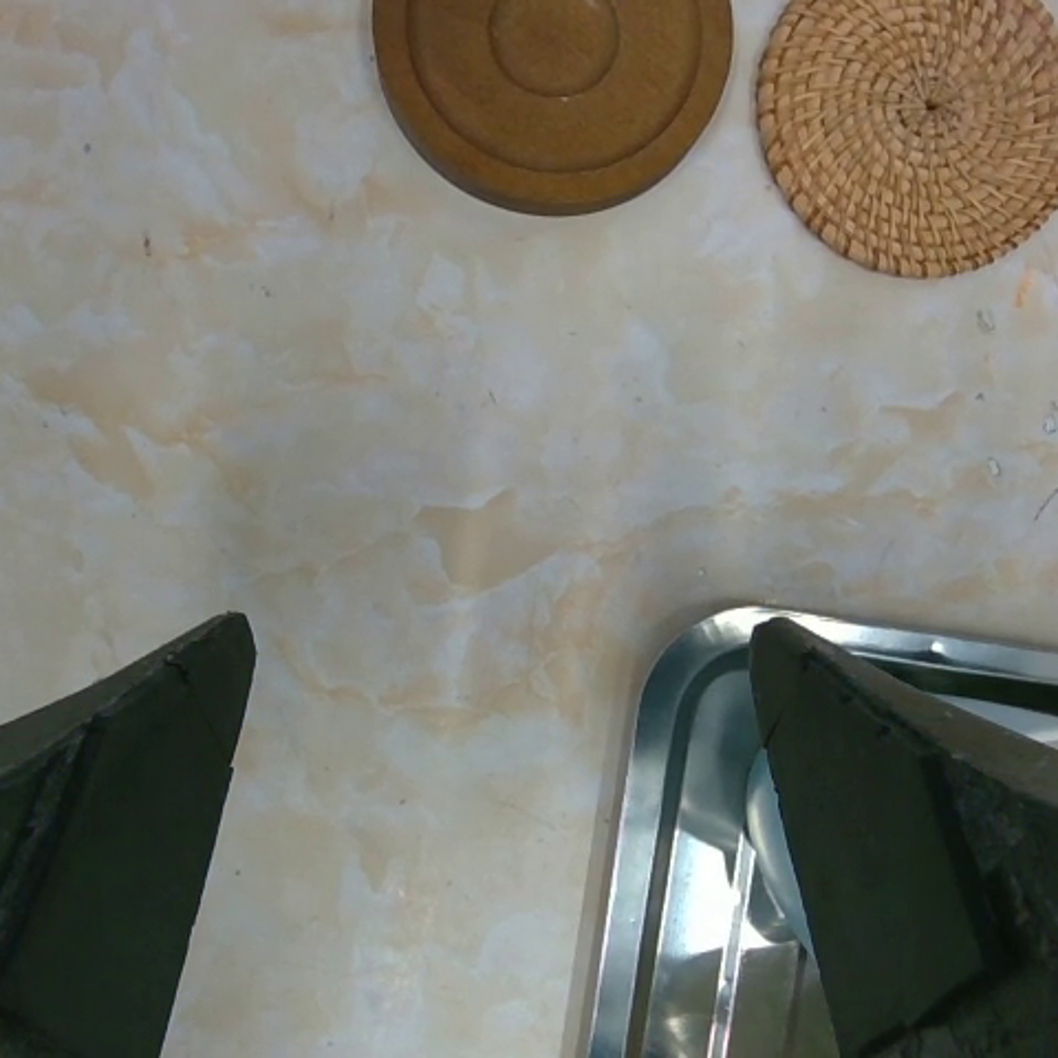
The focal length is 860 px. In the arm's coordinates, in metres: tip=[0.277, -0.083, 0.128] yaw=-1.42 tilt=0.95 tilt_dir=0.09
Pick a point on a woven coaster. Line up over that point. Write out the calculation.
Woven coaster: pixel (922, 122)
Where the gripper would land: (477, 624)
Gap right in the picture ≈ 0.141 m
Gap up in the picture ≈ 0.157 m
Picture right, in the arm's axes = (cos(yaw), sin(yaw)) = (cos(-1.42), sin(-1.42)) = (0.150, -0.989)
Picture up, in the arm's axes = (-sin(yaw), cos(yaw)) = (0.989, 0.150)
Move = gap right * picture right + gap up * picture up = 0.141 * (0.150, -0.989) + 0.157 * (0.989, 0.150) = (0.176, -0.116) m
Goal = tip + move = (0.277, -0.083) + (0.176, -0.116) = (0.453, -0.199) m
Distance to move = sqrt(0.176^2 + (-0.116)^2) = 0.211 m
Lined up before moving (within 0.02 m)? 0.211 >= 0.02, so no
